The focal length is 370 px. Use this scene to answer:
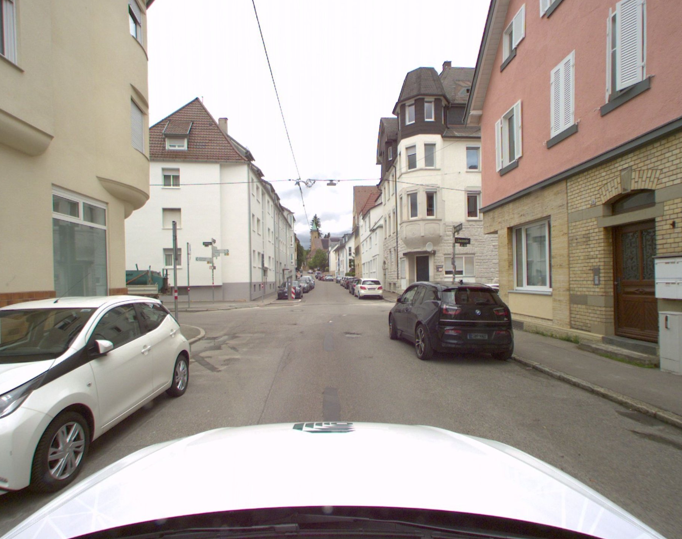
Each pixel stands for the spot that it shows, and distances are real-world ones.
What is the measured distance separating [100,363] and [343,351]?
5288 mm

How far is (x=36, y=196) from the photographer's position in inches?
271

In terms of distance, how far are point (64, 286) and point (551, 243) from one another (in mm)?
12004

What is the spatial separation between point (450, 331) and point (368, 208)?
1898 inches

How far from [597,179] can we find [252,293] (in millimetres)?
22018

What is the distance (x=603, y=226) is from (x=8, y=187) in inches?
453

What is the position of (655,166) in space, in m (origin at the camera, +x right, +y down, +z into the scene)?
(5.38, -1.74, 6.78)

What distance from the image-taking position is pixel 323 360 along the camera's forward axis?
277 inches

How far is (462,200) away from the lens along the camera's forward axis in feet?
84.7

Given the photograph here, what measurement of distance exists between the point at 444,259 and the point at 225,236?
50.7 ft

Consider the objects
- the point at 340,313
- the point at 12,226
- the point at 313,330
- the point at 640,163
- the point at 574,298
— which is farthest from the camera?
the point at 340,313

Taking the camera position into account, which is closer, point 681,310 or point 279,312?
point 681,310

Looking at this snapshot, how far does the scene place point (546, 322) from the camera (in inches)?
391

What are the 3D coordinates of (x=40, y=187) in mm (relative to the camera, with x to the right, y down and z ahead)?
(-6012, -1604, 6989)

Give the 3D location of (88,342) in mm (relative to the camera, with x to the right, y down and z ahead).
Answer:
(-2350, 669, 3226)

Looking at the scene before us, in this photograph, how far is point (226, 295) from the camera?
26.0 meters

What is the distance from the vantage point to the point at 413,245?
25756 mm

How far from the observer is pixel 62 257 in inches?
318

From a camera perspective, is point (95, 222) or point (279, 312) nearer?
point (95, 222)

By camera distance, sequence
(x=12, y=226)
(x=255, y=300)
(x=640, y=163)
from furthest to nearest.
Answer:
(x=255, y=300)
(x=640, y=163)
(x=12, y=226)

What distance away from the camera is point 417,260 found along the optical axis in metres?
26.6

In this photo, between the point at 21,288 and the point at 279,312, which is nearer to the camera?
the point at 21,288

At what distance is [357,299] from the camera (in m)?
27.3
